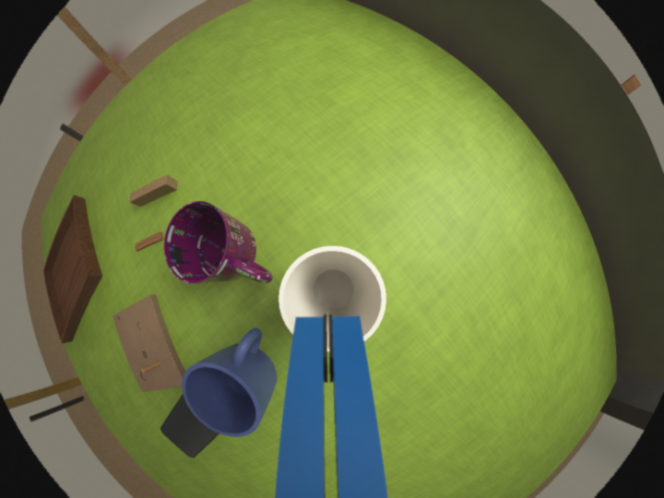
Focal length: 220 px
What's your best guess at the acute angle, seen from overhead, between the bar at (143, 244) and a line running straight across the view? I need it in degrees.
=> approximately 15°
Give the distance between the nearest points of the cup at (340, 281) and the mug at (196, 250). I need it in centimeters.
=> approximately 2.9 cm
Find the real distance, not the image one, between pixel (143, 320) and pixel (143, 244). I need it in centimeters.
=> approximately 10.9 cm
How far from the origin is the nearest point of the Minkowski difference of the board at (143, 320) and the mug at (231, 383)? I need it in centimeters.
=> approximately 5.8 cm
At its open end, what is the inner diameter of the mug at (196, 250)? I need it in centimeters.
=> approximately 7.2 cm
